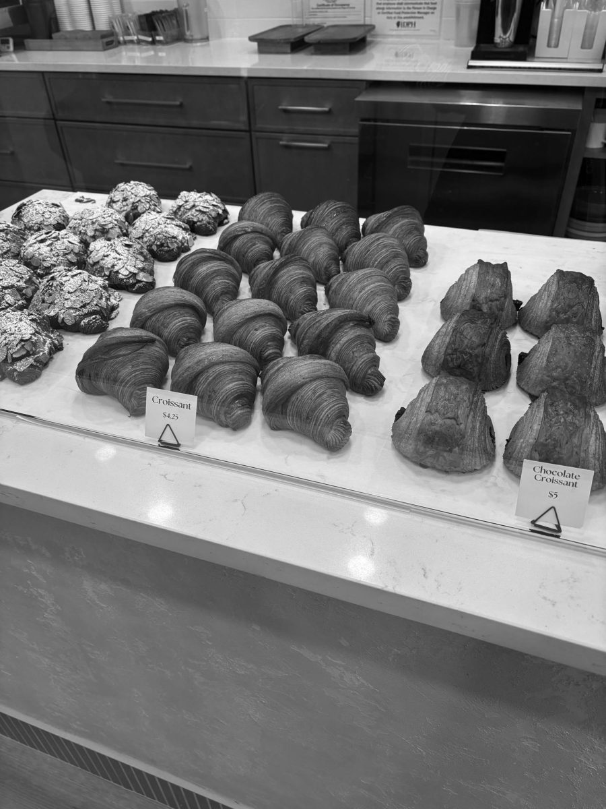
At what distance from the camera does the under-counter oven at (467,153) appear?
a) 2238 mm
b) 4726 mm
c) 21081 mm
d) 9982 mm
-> a
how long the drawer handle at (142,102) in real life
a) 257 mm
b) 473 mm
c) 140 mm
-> a
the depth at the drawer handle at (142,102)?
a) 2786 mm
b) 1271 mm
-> a
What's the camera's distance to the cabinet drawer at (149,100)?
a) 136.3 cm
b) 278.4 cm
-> b
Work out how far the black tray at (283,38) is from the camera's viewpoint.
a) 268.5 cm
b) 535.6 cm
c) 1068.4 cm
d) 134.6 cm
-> a
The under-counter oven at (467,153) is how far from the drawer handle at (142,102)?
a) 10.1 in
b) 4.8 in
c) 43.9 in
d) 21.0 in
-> c
